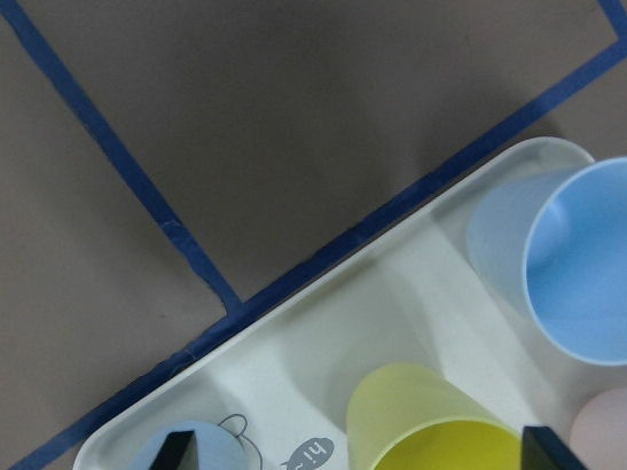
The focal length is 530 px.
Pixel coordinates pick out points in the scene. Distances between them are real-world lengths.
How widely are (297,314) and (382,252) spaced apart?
5.2cm

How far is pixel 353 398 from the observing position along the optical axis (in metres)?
0.263

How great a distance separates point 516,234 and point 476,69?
10.5cm

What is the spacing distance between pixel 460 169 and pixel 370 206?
48 millimetres

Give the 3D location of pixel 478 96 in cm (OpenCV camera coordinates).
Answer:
(8.1, -6.8, 26.2)

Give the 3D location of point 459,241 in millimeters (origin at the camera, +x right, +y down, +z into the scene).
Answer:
(72, 3, 265)

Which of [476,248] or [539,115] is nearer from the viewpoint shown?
[476,248]

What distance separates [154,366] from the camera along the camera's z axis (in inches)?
10.22

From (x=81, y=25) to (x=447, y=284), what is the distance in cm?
20.9

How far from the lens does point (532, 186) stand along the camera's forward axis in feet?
0.688

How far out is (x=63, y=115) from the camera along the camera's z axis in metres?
0.242

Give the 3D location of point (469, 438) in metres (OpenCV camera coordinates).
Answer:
(0.075, 0.098, 0.253)

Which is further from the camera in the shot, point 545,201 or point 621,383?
point 621,383

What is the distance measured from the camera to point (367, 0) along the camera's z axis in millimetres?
251

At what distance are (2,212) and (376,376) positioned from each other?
0.192 m

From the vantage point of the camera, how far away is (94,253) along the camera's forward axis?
25.0 cm

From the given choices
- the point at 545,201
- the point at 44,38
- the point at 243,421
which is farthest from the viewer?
the point at 243,421

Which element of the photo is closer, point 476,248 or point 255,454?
point 476,248

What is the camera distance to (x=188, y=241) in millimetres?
255

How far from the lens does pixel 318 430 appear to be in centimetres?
27.0

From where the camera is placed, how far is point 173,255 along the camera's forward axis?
0.835 feet

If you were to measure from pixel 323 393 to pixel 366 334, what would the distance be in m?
0.037

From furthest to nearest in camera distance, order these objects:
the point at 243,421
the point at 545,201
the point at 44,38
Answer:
1. the point at 243,421
2. the point at 44,38
3. the point at 545,201
